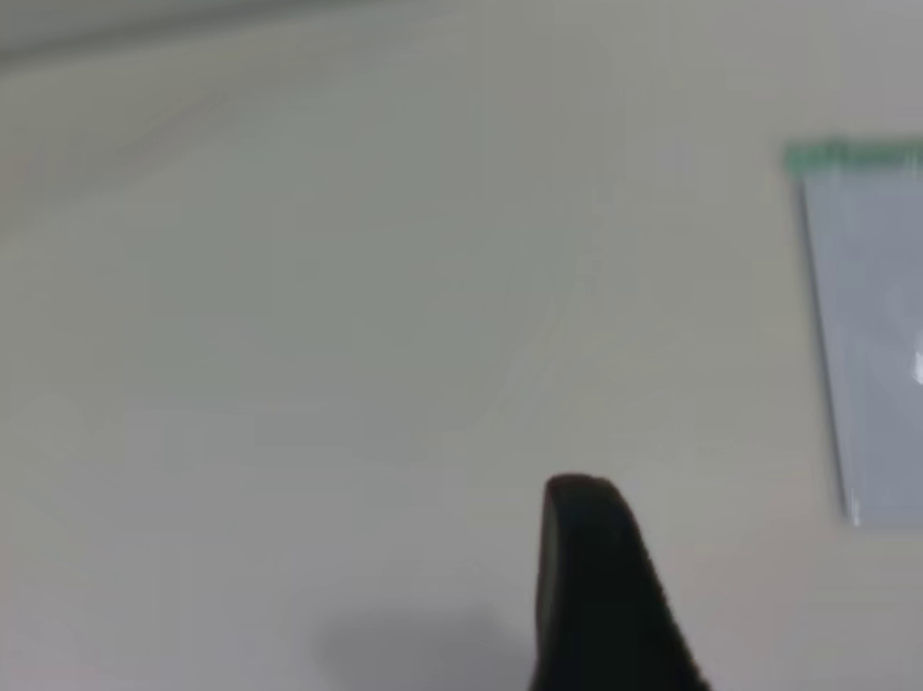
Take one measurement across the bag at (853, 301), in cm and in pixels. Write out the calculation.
Physical size ~ 23.5 cm
Opposite edges: (853, 141), (853, 524)
Size in the image = 524 - 141 = 383 px
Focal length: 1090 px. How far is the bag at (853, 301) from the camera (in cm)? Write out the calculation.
Depth = focal length * physical size / size in the image = 1090 * 23.5 / 383 = 66.9 cm
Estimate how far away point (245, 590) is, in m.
0.644
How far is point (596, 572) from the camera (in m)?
0.101
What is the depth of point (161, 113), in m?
0.753
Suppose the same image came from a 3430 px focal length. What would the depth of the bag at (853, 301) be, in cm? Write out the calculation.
Depth = focal length * physical size / size in the image = 3430 * 23.5 / 383 = 210.5 cm
